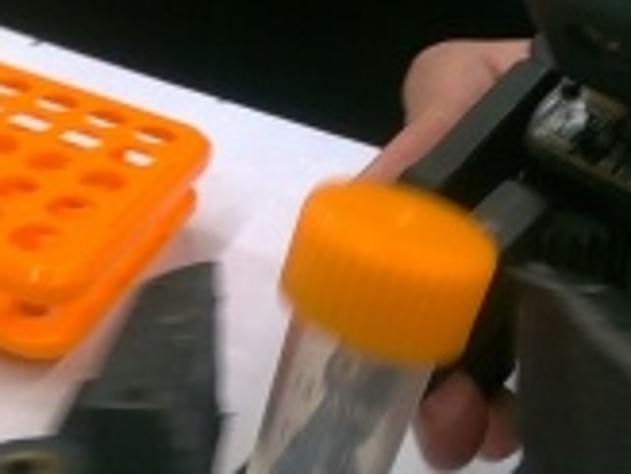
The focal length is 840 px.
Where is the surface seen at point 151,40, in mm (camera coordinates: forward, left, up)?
(1165, 225, 266)

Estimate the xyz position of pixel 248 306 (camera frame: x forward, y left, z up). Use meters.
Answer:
(0.339, 0.028, -0.029)

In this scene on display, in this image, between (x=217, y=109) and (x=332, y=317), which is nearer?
(x=332, y=317)

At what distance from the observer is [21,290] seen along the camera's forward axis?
0.26m

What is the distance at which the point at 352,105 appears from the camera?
1064 millimetres

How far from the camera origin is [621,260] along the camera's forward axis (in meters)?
0.14

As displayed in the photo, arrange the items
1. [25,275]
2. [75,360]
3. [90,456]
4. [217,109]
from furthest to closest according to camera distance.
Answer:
[217,109] > [75,360] > [25,275] > [90,456]

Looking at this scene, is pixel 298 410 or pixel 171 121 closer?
pixel 298 410

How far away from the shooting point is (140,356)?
8.4cm

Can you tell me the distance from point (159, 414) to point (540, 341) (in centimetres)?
4.7

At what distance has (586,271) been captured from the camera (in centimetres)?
13.9

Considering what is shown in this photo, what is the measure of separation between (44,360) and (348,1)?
31.72 inches

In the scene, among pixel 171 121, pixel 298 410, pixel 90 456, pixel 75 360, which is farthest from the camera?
pixel 171 121

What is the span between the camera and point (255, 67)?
1102 mm

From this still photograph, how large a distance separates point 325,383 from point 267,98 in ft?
3.42

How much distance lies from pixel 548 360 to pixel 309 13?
983mm

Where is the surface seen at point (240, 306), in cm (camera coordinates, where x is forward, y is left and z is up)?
(33.9, 3.1, -2.9)

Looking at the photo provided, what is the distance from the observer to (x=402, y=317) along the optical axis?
0.09 meters

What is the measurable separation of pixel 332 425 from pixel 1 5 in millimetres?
1307

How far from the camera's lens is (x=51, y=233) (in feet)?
0.91

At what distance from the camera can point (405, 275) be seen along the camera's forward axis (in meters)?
0.09

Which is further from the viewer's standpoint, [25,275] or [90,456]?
[25,275]

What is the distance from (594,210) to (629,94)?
21mm
